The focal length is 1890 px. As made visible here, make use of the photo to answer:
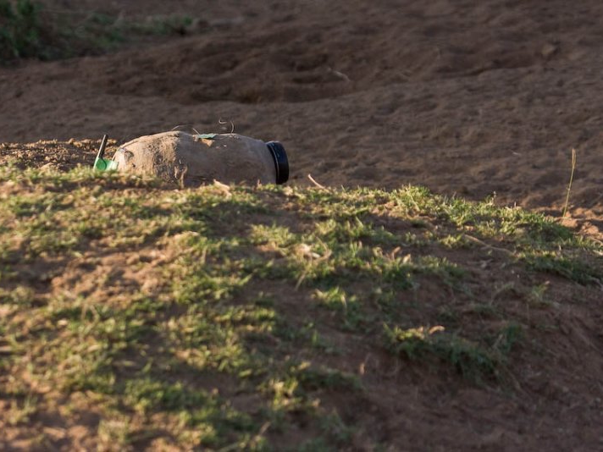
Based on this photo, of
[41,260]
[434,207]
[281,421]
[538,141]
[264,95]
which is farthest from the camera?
[264,95]

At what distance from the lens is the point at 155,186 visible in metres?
8.38

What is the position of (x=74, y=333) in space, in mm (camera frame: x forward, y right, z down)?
(5921, -710, 336)

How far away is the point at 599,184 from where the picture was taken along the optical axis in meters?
12.0

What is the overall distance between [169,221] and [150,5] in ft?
55.8

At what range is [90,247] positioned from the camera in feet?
22.8

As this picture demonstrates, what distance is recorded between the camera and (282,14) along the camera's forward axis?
22.4m

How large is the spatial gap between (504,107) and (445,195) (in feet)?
14.2

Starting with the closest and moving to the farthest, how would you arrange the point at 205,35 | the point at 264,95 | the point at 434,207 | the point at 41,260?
the point at 41,260 → the point at 434,207 → the point at 264,95 → the point at 205,35

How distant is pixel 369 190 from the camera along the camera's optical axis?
388 inches

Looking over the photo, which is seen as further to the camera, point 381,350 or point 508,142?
point 508,142

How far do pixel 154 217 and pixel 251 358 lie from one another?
5.38 ft

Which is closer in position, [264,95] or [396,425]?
[396,425]

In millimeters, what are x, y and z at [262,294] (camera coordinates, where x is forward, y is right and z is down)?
(6515, -136, 238)

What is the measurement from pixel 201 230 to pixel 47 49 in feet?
42.5

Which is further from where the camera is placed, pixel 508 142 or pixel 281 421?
pixel 508 142

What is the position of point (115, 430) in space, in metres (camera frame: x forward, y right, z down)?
(5.15, -0.51, 0.56)

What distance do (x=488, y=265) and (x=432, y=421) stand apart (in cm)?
189

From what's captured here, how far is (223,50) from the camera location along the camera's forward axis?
18.9 meters

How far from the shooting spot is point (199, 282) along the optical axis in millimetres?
6502

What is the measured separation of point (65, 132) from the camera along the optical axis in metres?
14.6

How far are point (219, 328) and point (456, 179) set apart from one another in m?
6.38

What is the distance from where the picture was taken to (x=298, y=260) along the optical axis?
702 centimetres
